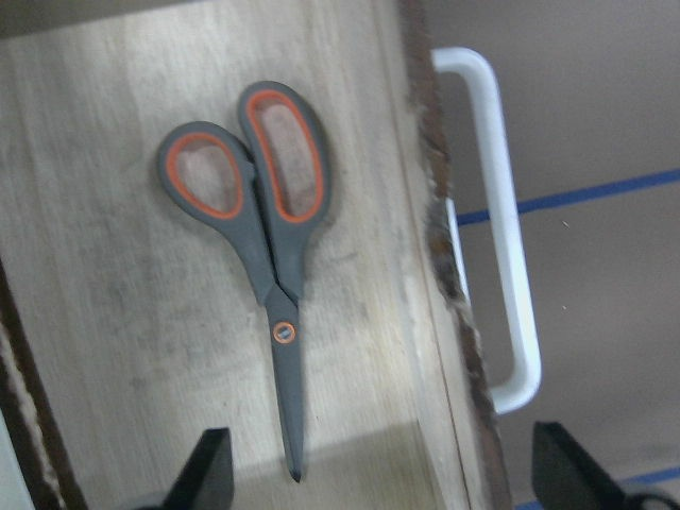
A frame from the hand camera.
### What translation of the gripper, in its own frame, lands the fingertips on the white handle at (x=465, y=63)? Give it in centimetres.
Head 3.9 centimetres to the right, 13.4 centimetres up and 6.1 centimetres forward.

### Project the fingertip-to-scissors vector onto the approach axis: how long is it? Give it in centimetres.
The scissors: 8.3 centimetres.

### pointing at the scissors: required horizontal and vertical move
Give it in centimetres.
Roughly 4.8 centimetres to the left and 6.6 centimetres up.

